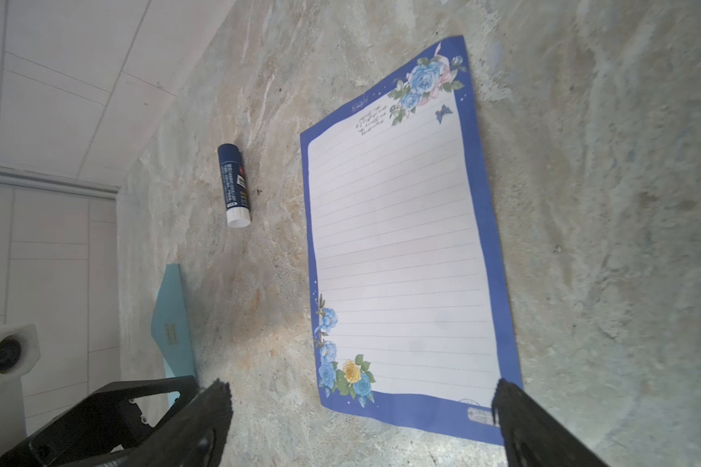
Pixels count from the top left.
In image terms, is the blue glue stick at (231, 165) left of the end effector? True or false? True.
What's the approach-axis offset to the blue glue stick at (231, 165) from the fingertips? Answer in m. About 0.276 metres.
